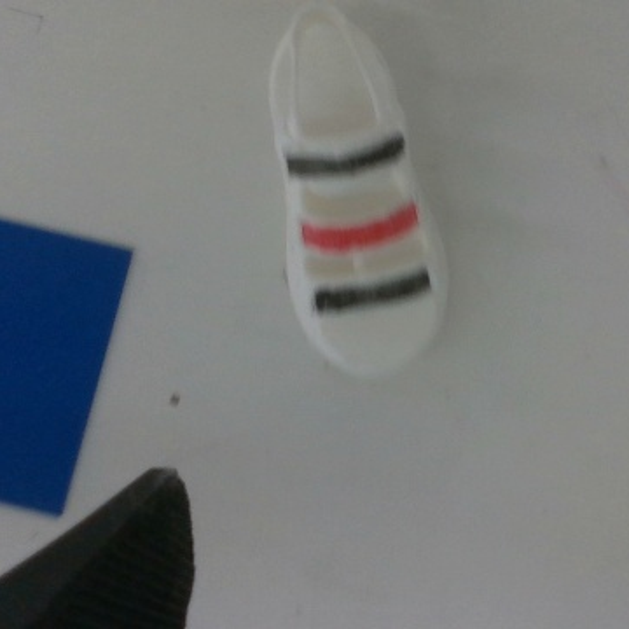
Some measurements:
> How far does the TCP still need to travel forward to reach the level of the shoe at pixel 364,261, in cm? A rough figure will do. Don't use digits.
Seventeen centimetres
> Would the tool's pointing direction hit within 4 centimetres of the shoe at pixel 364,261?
Yes
